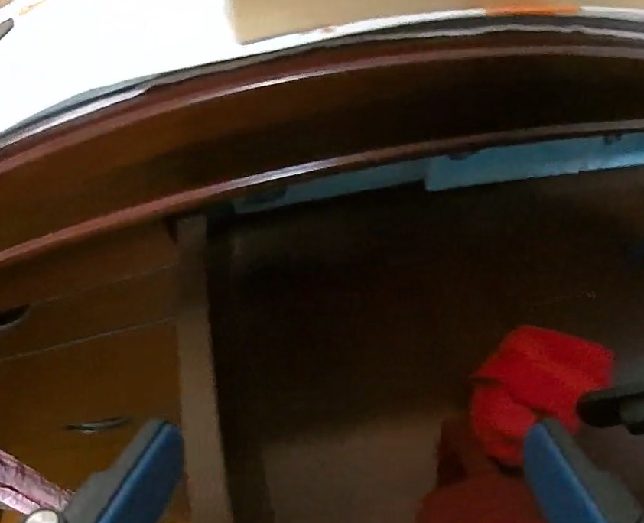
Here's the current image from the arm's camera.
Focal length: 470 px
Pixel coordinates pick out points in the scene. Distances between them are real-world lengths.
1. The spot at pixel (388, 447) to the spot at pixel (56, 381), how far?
26.7 centimeters
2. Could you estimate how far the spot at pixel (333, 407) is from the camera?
22.7 centimeters
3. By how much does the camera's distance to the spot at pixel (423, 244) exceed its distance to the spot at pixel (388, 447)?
8.1 centimeters
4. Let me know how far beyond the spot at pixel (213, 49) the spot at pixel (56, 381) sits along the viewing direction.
16.4 centimeters
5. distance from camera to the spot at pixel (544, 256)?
27.3 centimeters
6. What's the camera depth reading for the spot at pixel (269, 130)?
16.6 centimeters
